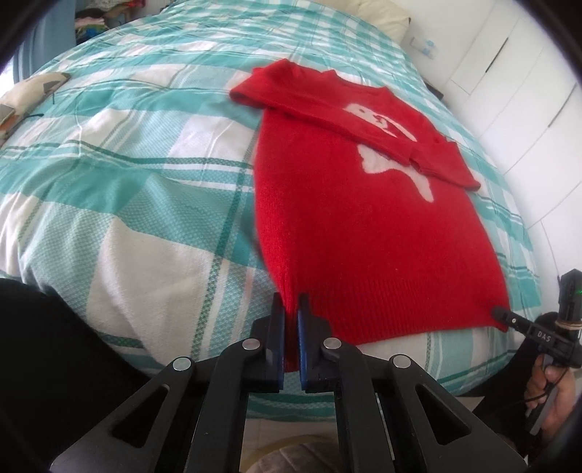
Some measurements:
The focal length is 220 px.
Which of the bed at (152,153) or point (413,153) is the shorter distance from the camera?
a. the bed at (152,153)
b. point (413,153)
a
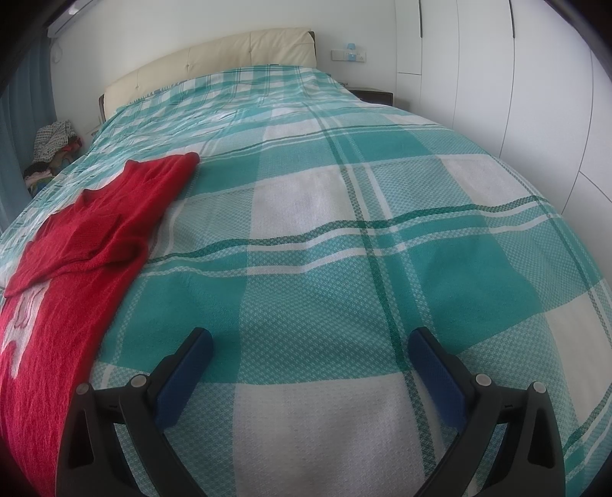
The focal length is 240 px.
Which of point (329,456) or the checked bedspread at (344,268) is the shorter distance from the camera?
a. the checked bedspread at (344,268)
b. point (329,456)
b
